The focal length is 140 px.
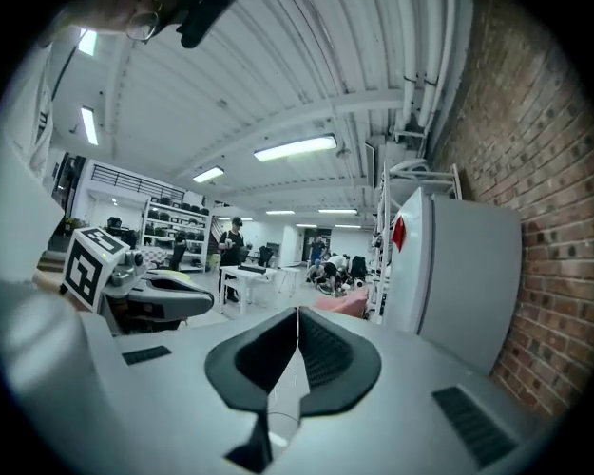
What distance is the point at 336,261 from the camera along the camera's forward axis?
416.4 centimetres

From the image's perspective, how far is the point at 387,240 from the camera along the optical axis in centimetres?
92.4

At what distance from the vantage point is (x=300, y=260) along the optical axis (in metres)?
5.201

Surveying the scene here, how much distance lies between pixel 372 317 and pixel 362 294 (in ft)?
0.891

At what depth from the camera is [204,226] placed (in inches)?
166.55

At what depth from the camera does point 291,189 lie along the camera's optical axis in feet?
11.673

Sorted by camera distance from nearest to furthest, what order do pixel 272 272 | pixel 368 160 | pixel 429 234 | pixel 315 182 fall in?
pixel 429 234 → pixel 368 160 → pixel 272 272 → pixel 315 182

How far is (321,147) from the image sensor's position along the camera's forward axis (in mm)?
1581

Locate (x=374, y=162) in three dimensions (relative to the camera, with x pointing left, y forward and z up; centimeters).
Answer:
(-114.8, 182.9, 110.3)

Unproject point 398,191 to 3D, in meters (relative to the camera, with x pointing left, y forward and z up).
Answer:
(-0.900, 1.085, 0.409)

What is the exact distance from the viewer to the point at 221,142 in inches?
80.12

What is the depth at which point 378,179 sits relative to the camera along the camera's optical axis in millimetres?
2306

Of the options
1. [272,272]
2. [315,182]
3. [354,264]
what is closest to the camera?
[272,272]

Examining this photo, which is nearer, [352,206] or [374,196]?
[374,196]

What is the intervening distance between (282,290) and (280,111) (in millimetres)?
3893

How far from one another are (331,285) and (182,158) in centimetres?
497.9

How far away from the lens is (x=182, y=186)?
12.294 ft

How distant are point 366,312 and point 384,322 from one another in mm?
872

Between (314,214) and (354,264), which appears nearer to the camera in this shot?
(314,214)

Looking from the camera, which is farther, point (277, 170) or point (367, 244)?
point (367, 244)

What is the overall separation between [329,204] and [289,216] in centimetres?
137.0

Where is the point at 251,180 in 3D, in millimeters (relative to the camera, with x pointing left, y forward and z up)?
(1212, 3580, 1503)

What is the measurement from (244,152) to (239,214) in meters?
2.545
